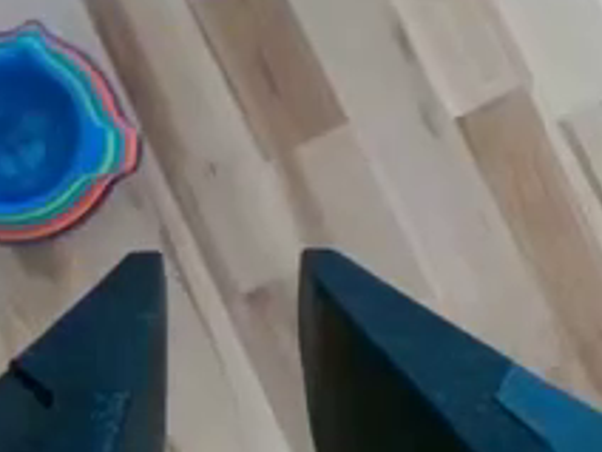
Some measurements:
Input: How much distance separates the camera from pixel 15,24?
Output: Approximately 40.6 centimetres.
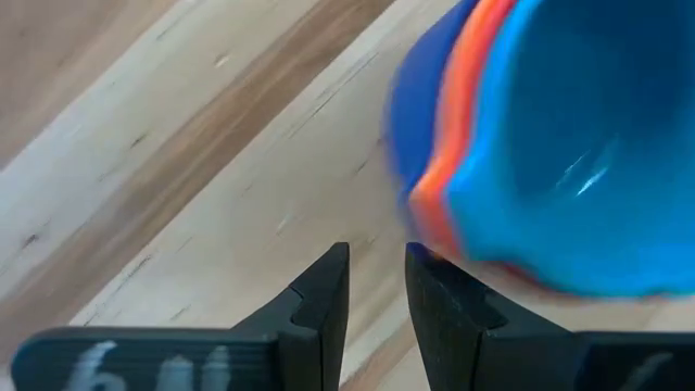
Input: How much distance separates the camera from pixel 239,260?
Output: Approximately 12.3 centimetres.
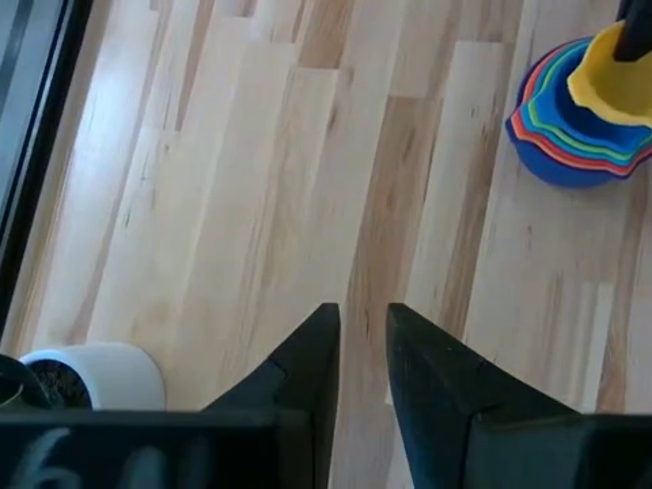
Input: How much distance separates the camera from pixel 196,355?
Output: Approximately 35.8 centimetres.
